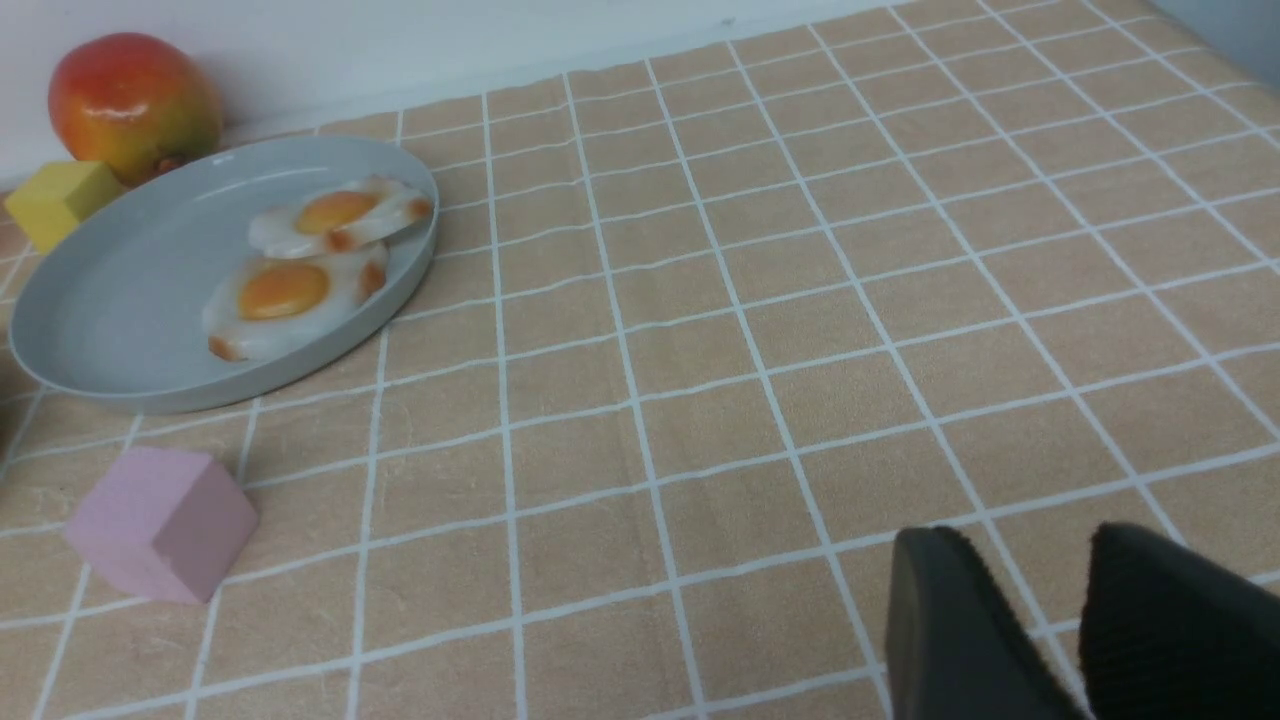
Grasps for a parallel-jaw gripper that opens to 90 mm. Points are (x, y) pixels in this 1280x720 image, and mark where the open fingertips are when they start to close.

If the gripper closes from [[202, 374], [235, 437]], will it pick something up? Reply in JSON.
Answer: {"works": true}

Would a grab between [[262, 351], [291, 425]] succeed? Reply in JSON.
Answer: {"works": true}

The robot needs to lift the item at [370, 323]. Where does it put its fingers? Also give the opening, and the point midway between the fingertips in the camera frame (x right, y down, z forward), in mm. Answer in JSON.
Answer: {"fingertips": [[273, 345], [312, 417]], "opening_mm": 52, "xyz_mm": [-143, 1, 355]}

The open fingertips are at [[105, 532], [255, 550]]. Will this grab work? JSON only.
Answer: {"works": true}

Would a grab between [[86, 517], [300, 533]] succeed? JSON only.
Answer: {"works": true}

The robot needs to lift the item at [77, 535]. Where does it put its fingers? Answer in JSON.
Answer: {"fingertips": [[133, 644], [269, 460]]}

